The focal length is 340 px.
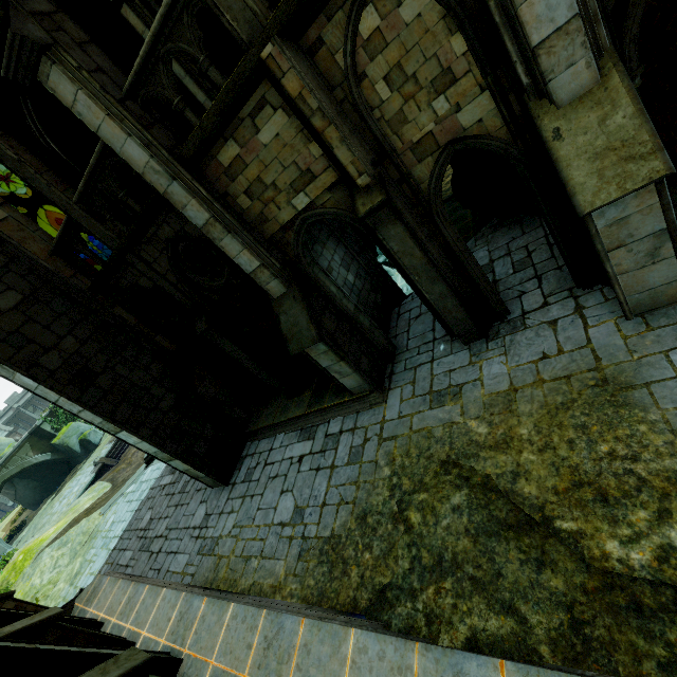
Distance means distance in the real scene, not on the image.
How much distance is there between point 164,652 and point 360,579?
513 cm

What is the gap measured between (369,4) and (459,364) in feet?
20.8

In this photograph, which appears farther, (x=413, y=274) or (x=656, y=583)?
(x=413, y=274)

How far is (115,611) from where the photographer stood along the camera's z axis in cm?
1002

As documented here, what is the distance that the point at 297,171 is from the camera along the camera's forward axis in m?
6.23

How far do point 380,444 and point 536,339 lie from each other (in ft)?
12.9

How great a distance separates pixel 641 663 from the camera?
3.29 meters

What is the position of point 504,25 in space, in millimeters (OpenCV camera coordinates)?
(2000, -3777, 4090)

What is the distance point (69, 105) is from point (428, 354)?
28.3 ft

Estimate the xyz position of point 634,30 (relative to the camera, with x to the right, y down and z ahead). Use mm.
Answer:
(3671, -3829, 4203)

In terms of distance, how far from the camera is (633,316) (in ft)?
18.5

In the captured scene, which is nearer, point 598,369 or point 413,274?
point 598,369

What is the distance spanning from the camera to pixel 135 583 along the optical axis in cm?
1030

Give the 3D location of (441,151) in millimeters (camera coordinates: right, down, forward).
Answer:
(1666, -3016, 5469)

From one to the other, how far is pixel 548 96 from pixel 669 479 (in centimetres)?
501

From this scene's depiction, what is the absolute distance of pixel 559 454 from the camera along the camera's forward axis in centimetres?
509

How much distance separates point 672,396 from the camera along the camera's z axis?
182 inches

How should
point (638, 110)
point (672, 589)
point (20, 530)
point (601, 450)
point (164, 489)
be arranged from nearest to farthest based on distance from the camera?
point (672, 589)
point (638, 110)
point (601, 450)
point (164, 489)
point (20, 530)

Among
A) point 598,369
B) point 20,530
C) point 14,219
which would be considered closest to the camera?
point 598,369

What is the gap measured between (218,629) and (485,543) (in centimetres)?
585

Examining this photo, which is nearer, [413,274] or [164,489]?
[413,274]

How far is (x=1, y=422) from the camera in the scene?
5547cm

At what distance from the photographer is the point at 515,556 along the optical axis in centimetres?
454
